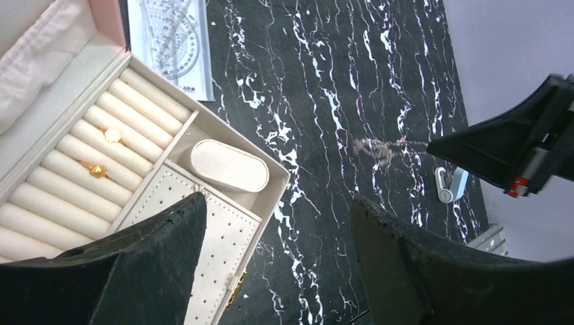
Depth-wise, of the point at column 317, row 154 and the point at column 269, row 296, the nearer is the point at column 269, row 296.
The range from the camera to the point at column 494, row 248 is 25.4 inches.
From the look of it, the point at column 275, row 309 is 13.6 inches from the camera.
The segment joining the point at column 317, row 154 and the point at column 269, row 296 has a length of 7.5 inches.
From where the picture was taken, the point at column 294, row 57 is about 15.8 inches away.
In camera coordinates, the point at column 449, row 89 has a depth of 24.4 inches.
From the lens, the point at column 254, row 156 is about 10.0 inches away.
